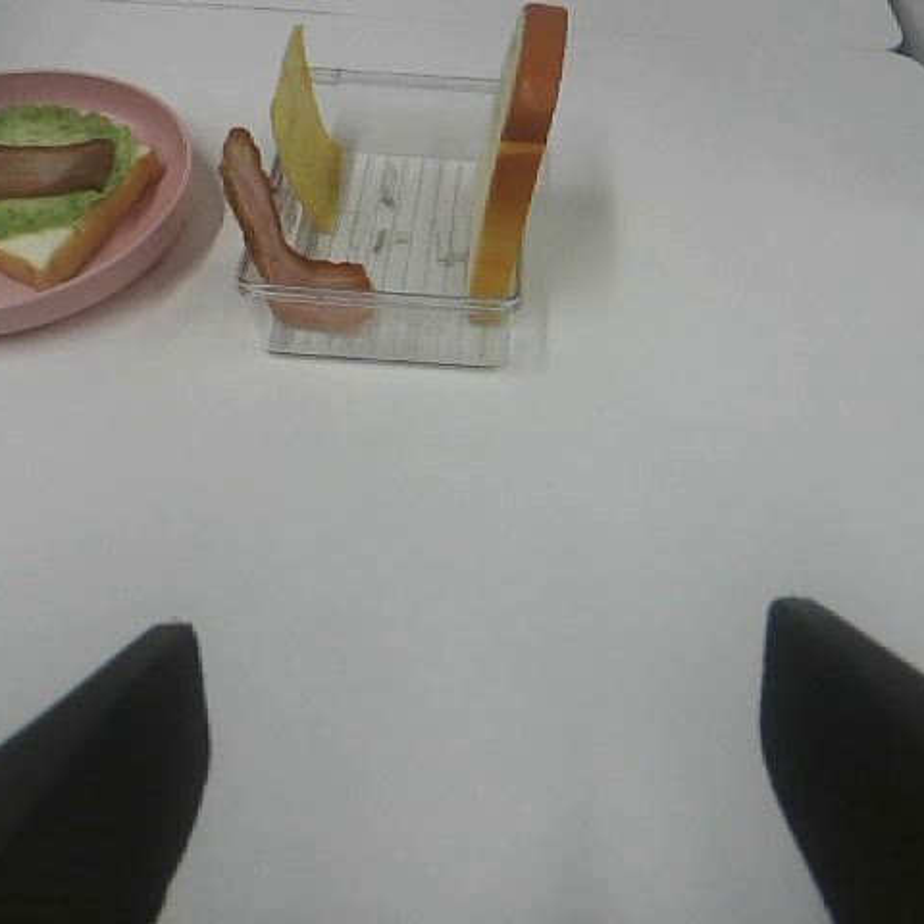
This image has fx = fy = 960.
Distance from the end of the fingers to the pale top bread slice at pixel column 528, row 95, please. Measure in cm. 33.7 centimeters
